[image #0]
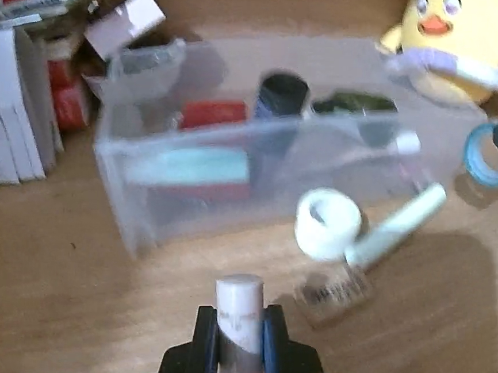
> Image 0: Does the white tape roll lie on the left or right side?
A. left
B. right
B
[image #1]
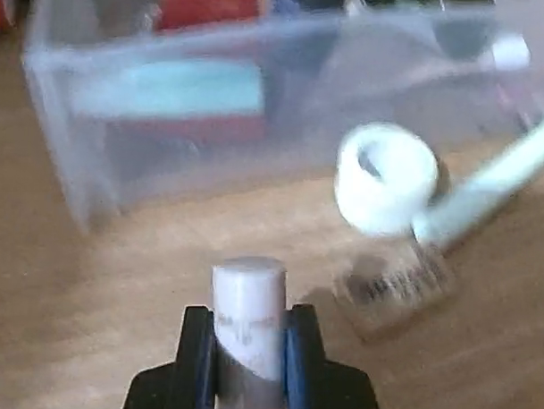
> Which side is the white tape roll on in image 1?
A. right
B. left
A
